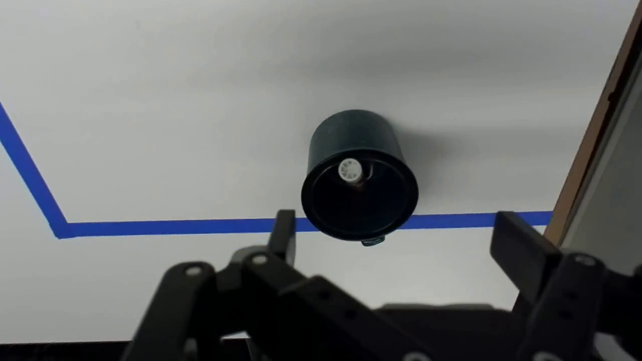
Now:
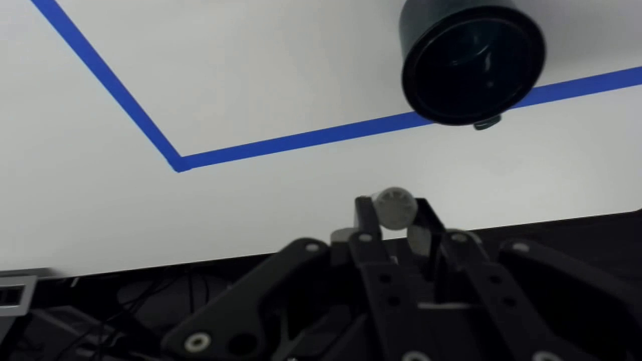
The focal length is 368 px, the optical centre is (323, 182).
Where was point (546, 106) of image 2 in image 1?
[423, 234]
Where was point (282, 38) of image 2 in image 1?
[202, 132]
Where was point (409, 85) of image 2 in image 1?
[306, 200]
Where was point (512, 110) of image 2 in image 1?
[394, 233]
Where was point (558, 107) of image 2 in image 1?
[432, 236]
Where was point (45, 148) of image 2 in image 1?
out of view
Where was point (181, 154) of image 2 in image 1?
[68, 220]
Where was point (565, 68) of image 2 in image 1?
[437, 206]
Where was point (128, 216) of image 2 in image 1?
out of view
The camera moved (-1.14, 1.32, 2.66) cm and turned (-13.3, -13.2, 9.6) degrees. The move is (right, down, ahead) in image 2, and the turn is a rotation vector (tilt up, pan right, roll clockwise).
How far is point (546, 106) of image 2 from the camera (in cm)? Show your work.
Same point in image 1: (423, 234)
Lens distortion: small
With the camera's turn undone = (423, 234) rotated by (13.3, 13.2, -9.6) degrees = (523, 122)
Shift in x = 523 − 546 = -23 px
Pixels from centre = 523 − 323 = 200 px
Depth = (focal length × move right − pixels from centre × move ahead) / shift = (368 × (-1.14) − 200 × 2.66) / (-23) = (-419.52 − 532) / (-23) = -951.52 / (-23) = 41.4 cm
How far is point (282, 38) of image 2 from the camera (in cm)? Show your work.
Same point in image 1: (202, 132)
Lens distortion: small
With the camera's turn undone = (202, 132) rotated by (13.3, 13.2, -9.6) degrees = (273, 60)
Shift in y = 60 − 38 = 22 px
Pixels from centre = 60 − 182 = -122 px
Depth = (focal length × move down − pixels from centre × move ahead) / shift = (368 × 1.32 − (-122) × 2.66) / 22 = (485.76 − (-324.52)) / 22 = 810.28 / 22 = 36.8 cm
